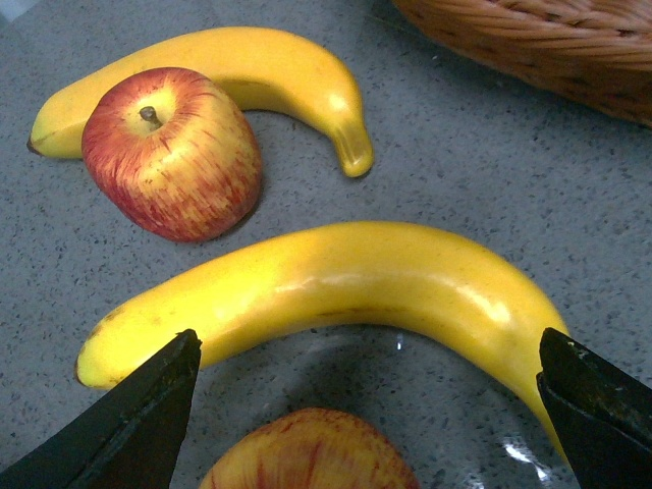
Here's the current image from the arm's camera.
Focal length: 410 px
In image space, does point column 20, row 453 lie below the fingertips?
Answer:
Yep.
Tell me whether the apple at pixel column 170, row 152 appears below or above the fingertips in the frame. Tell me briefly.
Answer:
The apple at pixel column 170, row 152 appears above the fingertips in the frame.
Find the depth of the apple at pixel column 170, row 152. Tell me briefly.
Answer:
Maybe 15.0 cm.
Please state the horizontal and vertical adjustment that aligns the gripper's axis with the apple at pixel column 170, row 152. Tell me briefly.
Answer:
You'd move 6.6 cm to the left and 2.6 cm up.
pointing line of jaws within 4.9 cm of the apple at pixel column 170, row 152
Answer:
Nope.
